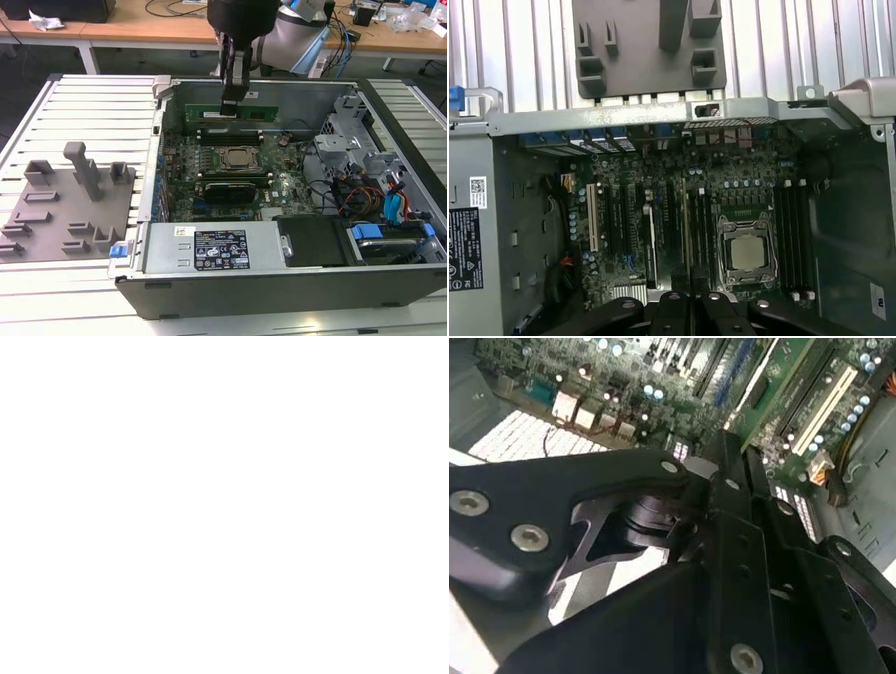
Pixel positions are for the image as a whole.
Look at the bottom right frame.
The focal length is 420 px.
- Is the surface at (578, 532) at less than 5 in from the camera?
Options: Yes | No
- Yes
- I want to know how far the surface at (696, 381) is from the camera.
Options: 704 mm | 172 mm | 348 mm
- 348 mm
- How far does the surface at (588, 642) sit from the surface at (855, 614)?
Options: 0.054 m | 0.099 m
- 0.054 m
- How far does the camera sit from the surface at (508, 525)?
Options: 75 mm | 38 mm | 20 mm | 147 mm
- 75 mm
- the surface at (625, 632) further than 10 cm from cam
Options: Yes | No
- No
